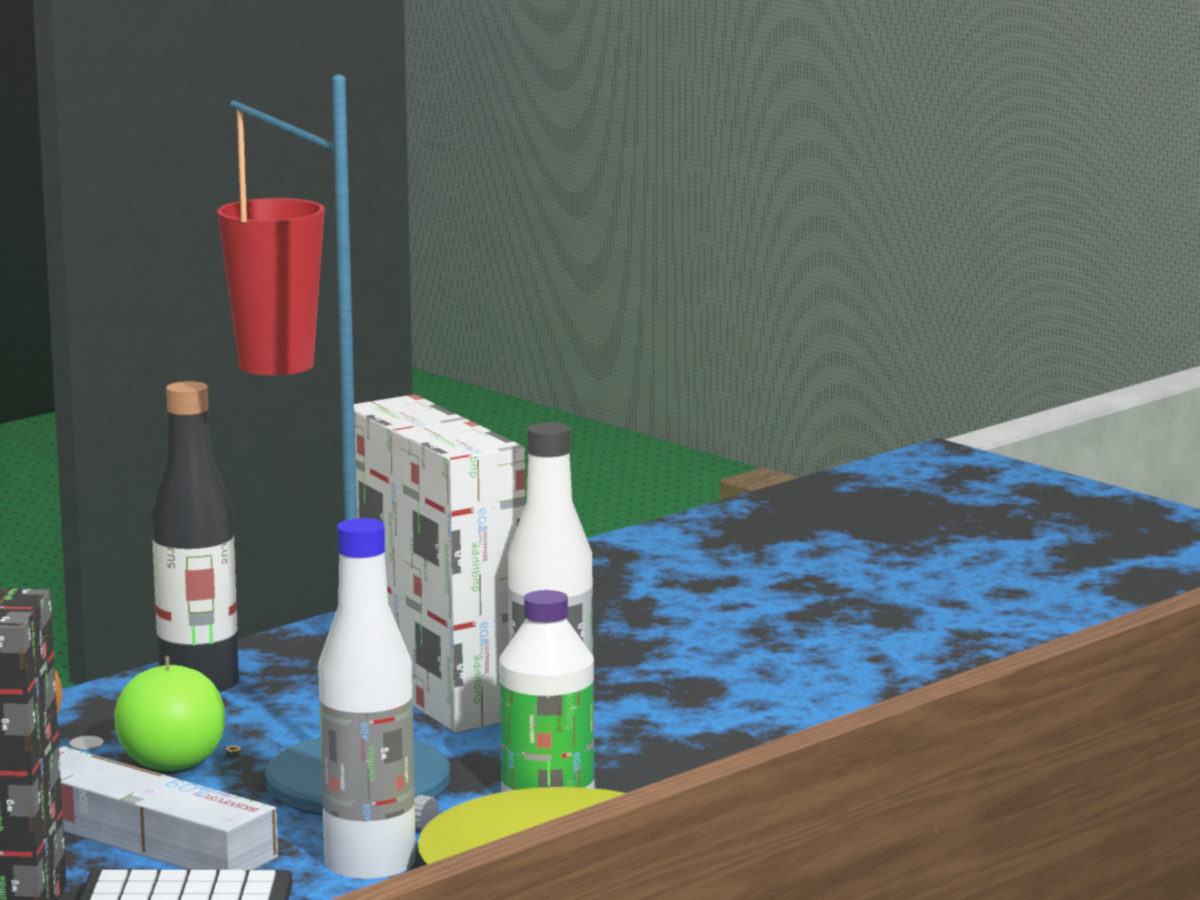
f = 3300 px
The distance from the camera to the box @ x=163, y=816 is 7.1ft.
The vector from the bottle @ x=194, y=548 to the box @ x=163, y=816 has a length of 1.1ft.
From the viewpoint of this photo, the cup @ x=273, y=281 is 7.5ft away.
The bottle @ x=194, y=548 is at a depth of 8.0ft.
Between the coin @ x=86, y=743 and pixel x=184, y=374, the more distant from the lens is pixel x=184, y=374.
